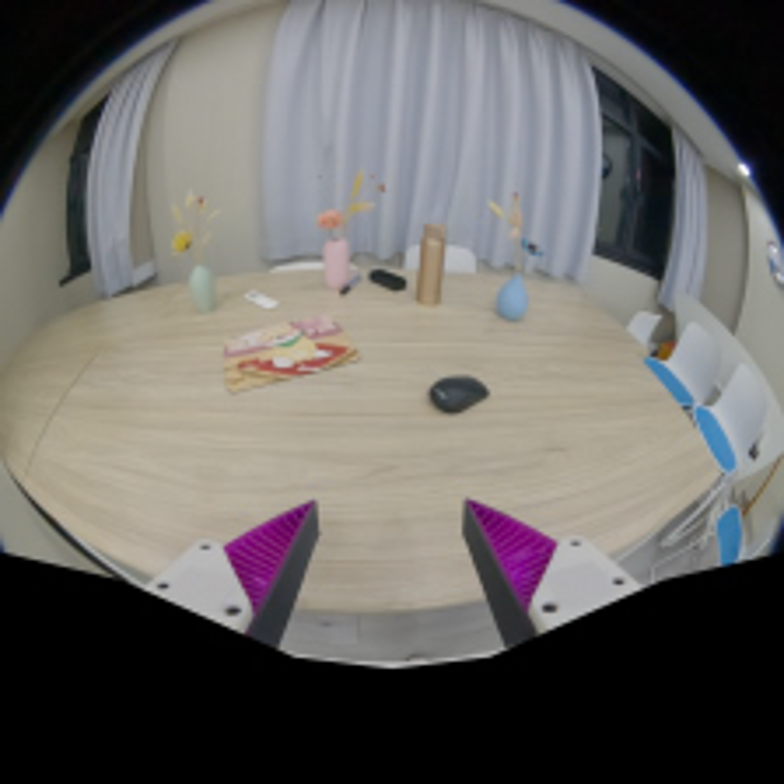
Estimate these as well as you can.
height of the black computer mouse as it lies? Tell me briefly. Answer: The black computer mouse stands 0.027 metres high.
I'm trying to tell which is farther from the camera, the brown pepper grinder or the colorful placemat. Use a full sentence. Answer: Of the brown pepper grinder and the colorful placemat, the one farther from the camera is the brown pepper grinder.
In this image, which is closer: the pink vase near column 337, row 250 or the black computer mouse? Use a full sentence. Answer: Comparing the pink vase near column 337, row 250 with the black computer mouse, the nearer to the camera is the black computer mouse.
